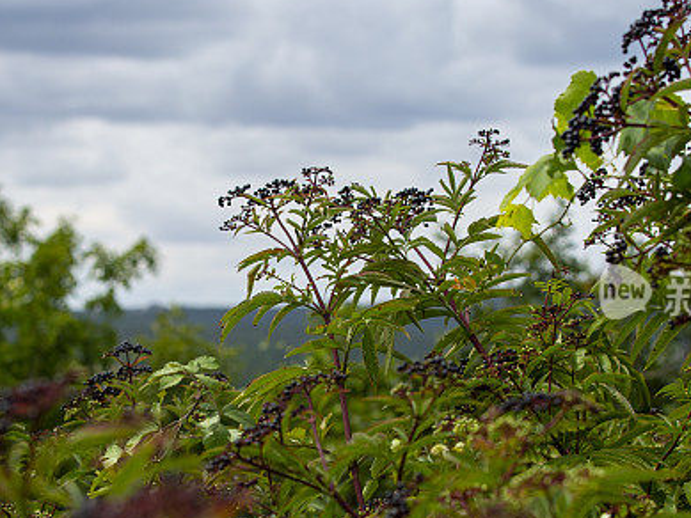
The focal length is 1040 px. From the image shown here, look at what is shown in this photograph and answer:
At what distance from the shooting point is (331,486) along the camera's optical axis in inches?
97.9

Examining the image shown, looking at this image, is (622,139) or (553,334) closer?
(622,139)

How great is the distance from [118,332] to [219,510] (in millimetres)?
36484

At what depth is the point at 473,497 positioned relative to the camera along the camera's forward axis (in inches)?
80.4

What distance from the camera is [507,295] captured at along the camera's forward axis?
11.5ft

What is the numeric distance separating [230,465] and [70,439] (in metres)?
0.70

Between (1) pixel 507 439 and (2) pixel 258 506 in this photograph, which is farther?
(2) pixel 258 506

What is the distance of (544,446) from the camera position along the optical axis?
9.53ft

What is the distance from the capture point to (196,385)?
11.5ft

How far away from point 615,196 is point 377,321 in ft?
2.70

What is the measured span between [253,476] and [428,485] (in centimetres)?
60

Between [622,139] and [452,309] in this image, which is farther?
[452,309]

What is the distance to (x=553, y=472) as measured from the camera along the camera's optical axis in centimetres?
195

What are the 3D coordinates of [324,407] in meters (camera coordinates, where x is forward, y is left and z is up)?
(3.57, 0.07, -0.51)

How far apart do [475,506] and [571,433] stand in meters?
1.31

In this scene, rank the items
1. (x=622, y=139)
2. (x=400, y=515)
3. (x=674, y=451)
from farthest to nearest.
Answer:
(x=674, y=451)
(x=622, y=139)
(x=400, y=515)

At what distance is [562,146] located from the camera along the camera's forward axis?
112 inches

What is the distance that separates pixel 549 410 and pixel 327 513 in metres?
0.62

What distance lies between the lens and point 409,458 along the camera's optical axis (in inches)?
106

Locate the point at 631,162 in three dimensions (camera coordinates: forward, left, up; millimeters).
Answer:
(2471, -663, 224)

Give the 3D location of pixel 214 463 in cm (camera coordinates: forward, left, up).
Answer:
(232, 30, -46)

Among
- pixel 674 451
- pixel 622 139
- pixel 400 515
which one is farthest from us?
pixel 674 451

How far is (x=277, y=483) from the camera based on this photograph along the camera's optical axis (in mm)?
3116
